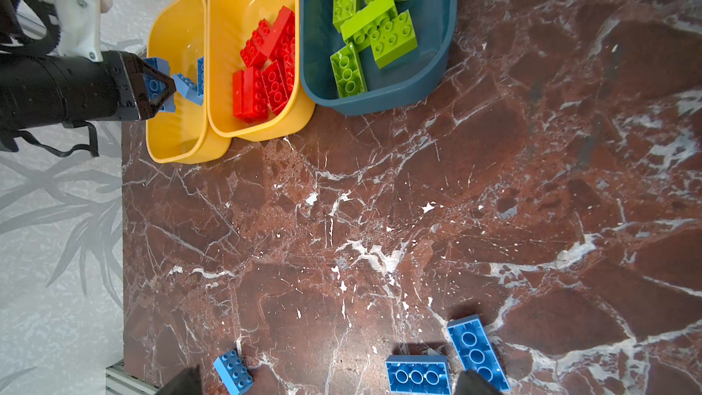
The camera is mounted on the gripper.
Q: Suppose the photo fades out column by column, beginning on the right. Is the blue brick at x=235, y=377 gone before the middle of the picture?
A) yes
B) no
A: B)
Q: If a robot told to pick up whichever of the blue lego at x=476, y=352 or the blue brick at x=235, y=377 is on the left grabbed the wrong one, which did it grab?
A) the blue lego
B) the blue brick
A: A)
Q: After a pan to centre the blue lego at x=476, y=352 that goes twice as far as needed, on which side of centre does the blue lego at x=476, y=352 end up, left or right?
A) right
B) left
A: B)
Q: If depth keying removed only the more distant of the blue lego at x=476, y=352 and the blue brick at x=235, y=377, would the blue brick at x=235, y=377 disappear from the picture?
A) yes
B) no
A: A)
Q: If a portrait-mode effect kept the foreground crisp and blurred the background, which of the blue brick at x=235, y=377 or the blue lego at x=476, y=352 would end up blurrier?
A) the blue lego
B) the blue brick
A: B)
